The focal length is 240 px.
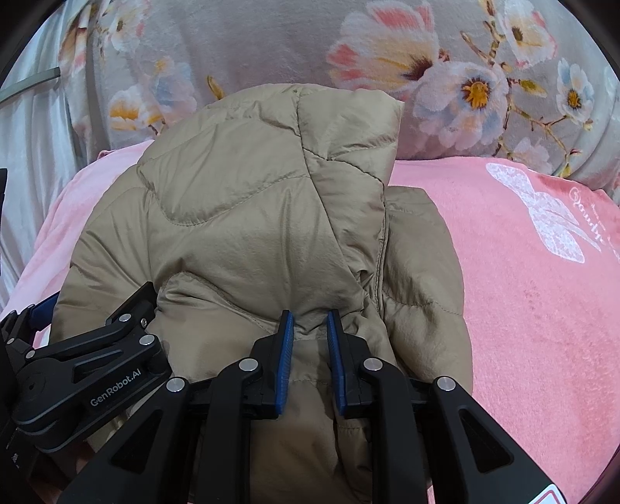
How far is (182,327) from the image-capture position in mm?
98

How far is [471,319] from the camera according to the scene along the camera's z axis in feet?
0.478

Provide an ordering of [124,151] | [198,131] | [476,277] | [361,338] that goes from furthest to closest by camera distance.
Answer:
[124,151] > [476,277] > [198,131] > [361,338]

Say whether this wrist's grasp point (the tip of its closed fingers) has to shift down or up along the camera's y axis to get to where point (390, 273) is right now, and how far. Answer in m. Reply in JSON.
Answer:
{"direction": "up", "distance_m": 0.030}

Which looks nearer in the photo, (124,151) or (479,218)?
(479,218)

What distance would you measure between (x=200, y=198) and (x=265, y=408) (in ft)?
0.352

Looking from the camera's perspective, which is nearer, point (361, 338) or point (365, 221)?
point (361, 338)

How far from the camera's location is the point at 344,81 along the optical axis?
0.295 metres

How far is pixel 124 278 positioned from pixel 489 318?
10.22 inches

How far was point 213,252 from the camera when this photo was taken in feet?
0.358

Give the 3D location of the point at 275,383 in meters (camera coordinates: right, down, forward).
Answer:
(-0.012, 0.039, 0.069)

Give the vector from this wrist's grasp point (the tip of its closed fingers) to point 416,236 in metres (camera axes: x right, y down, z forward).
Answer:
(0.063, -0.051, 0.006)

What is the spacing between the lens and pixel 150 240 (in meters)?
0.121

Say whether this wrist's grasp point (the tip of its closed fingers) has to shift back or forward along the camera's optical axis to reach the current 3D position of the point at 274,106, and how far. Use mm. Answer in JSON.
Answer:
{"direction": "forward", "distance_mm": 22}

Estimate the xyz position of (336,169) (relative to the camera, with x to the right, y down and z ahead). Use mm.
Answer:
(13, -48, 119)

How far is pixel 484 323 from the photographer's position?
0.140 m

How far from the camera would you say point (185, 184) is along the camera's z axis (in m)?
0.123

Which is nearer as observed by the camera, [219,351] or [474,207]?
[219,351]

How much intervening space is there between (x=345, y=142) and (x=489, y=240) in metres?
0.193

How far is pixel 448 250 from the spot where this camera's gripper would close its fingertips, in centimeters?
9.6

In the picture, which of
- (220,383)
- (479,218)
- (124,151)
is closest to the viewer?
(220,383)

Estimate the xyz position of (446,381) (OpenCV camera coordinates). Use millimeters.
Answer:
(44, 39, 62)

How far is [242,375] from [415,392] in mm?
57

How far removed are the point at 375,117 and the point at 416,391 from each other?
0.144 meters

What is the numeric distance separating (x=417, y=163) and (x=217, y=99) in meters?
0.395

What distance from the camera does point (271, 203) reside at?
11.5cm

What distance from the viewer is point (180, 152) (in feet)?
0.450
